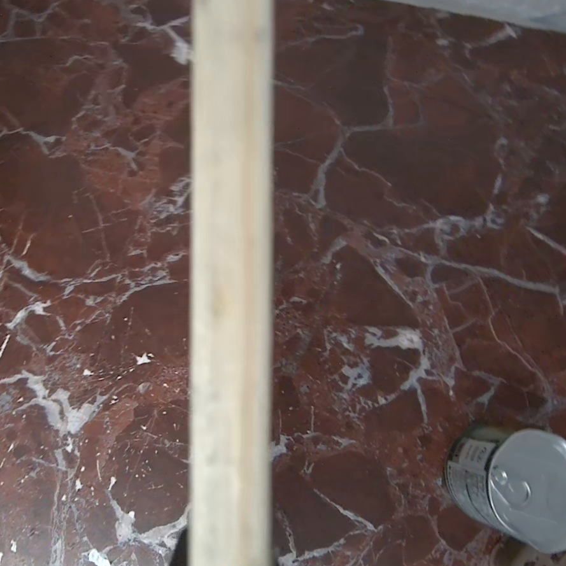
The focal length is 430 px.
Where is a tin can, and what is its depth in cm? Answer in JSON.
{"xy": [521, 481], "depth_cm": 30.9}
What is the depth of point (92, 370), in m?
0.382
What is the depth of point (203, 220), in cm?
6.6
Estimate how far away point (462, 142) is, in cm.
42.2
